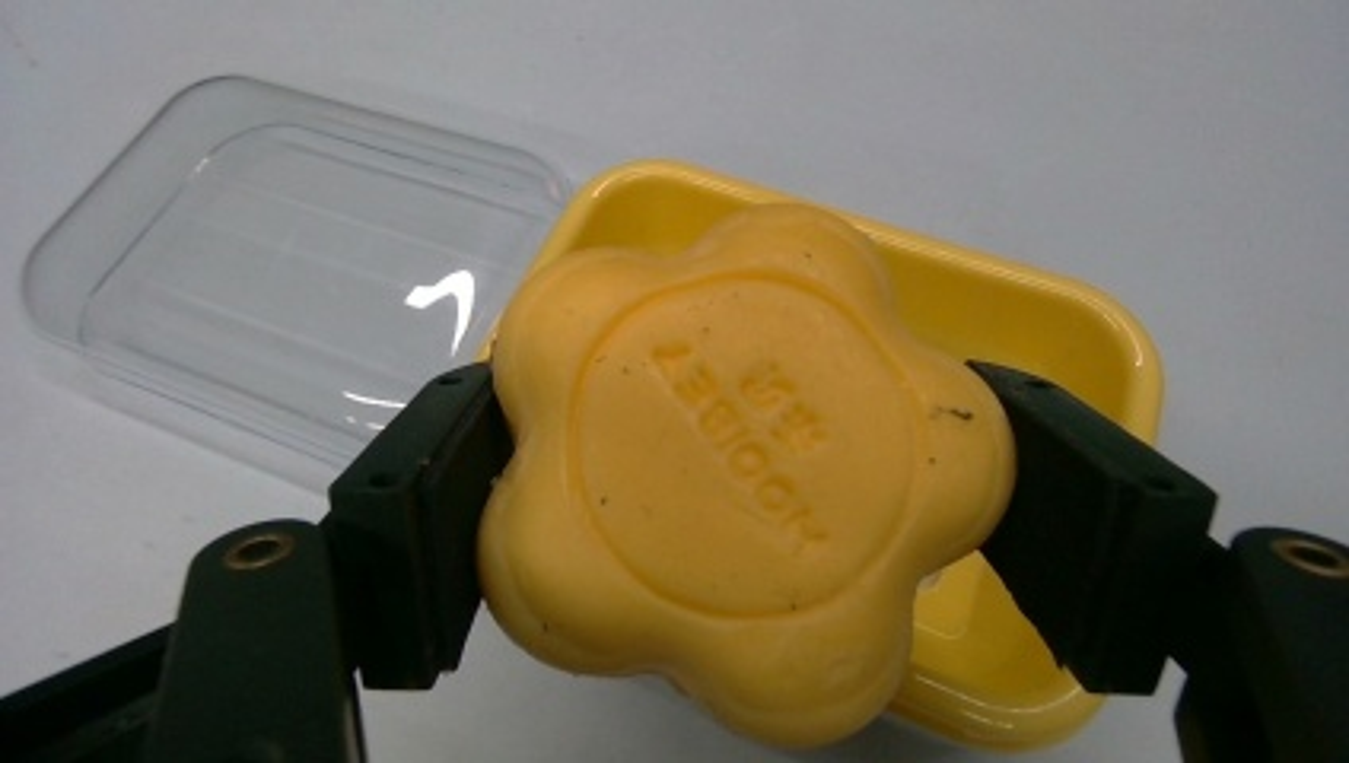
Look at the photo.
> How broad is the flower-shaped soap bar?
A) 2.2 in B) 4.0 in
A
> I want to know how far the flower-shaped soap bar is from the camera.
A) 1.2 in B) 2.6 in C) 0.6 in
B
